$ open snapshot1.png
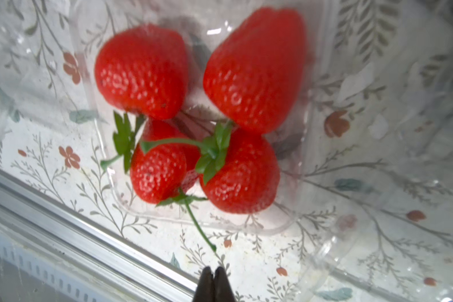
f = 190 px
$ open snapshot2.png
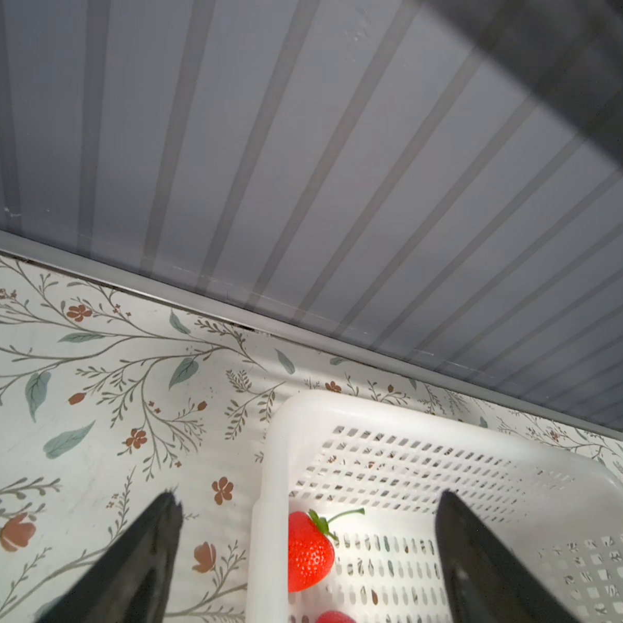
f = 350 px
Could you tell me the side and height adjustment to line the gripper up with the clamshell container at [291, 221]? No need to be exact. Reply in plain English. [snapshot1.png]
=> Correction is 5 cm to the right and 0 cm up.
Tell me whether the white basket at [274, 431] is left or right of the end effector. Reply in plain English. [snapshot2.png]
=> Easy: left.
